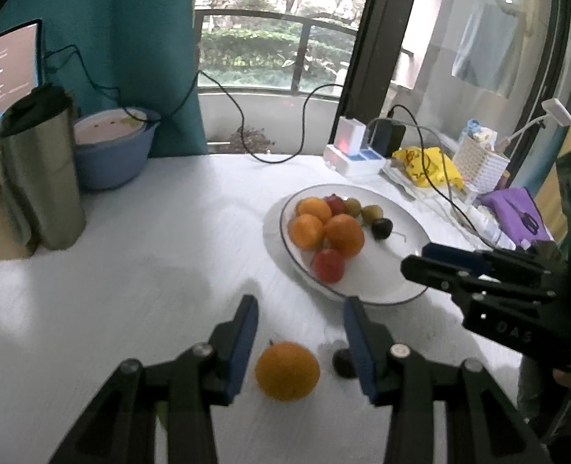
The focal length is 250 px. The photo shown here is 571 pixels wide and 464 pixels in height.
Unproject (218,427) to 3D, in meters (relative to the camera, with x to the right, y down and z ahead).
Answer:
(-0.048, 0.132, 0.129)

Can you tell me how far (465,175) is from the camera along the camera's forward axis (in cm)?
42.7

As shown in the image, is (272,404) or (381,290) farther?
(381,290)

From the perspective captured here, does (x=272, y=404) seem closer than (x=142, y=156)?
Yes

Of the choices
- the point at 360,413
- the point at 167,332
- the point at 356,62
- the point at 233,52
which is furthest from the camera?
the point at 233,52

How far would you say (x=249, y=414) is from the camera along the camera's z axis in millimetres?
141

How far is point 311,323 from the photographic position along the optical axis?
20.3 centimetres

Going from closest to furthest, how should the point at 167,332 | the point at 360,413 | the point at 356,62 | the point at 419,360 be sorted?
the point at 419,360
the point at 360,413
the point at 167,332
the point at 356,62

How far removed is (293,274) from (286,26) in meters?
1.869

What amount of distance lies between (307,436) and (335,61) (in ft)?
6.928

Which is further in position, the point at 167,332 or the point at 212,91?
the point at 212,91

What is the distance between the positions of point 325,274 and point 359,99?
39.3 centimetres

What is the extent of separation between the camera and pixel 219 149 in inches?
64.18

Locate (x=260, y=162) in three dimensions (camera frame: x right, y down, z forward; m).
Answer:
(-0.040, -0.110, 0.389)

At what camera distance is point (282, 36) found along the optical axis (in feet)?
4.618

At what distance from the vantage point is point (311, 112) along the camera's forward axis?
5.736 ft

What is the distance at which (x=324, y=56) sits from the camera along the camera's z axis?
1.563 meters

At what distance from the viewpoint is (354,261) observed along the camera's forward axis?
0.847ft

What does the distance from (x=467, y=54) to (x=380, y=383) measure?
3.526 ft

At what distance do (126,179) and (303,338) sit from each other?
297 millimetres

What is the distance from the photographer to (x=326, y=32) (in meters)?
1.425

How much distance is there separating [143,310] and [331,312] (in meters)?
0.165

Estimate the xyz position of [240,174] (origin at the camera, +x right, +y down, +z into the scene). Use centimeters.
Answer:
(-6.6, -8.3, 35.5)
